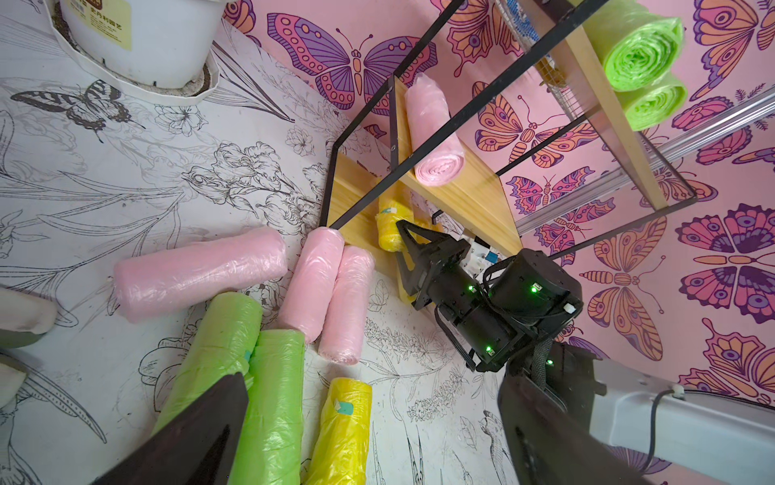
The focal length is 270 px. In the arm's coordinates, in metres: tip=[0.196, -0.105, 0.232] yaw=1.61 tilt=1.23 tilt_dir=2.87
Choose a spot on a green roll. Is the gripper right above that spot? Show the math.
Green roll: pixel (218, 344)
Spot straight below the gripper: (202, 430)
Error right in the image: about -0.018 m, after correcting for the viewing angle (in raw pixels, the point is right of the landing spot)
Error up in the image: about 0.053 m
Image right, in the arm's axes = (cos(yaw), sin(yaw)) = (cos(1.61), sin(1.61)) = (-0.039, 0.999)
Image up, in the arm's axes = (-sin(yaw), cos(yaw)) = (-0.999, -0.039)
Move = error right * image right + error up * image up = -0.018 * (-0.039, 0.999) + 0.053 * (-0.999, -0.039) = (-0.052, -0.020) m
Goal = tip + move = (0.196, -0.105) + (-0.052, -0.020) = (0.144, -0.125) m
Distance to move = sqrt((-0.052)^2 + (-0.020)^2) = 0.056 m
Lined up (within 0.02 m)? 0.056 >= 0.02, so no
